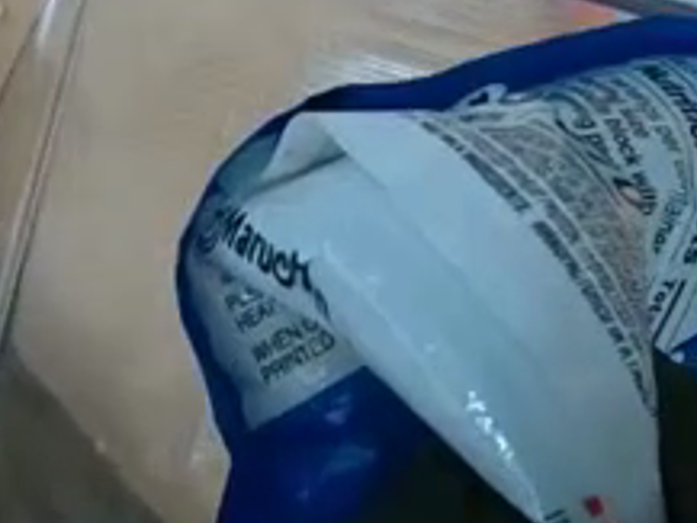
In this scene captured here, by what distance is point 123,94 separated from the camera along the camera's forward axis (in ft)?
0.92

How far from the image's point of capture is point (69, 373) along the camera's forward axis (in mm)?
294

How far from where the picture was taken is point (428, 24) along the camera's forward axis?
260 mm

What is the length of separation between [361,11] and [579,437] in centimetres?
20.2

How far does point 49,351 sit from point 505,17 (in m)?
0.15

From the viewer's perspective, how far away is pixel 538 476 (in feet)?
0.23

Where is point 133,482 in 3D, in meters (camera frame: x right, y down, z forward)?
(-0.057, 0.059, 0.293)

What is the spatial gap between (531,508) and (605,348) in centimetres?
1.8

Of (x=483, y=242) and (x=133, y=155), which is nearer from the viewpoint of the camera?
(x=483, y=242)

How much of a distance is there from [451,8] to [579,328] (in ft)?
0.62

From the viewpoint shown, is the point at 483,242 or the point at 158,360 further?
the point at 158,360

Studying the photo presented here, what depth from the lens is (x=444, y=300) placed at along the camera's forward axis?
0.08 metres

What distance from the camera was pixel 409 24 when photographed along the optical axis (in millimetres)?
261

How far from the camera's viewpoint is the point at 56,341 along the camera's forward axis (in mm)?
293

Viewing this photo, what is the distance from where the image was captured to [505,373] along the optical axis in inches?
3.11

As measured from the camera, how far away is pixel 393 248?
8.4 cm

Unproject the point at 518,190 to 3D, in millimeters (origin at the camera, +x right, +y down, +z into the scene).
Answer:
(15, -6, 87)

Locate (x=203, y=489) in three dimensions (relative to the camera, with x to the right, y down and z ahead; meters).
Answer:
(-0.037, 0.060, 0.289)

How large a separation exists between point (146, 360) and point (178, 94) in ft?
0.23
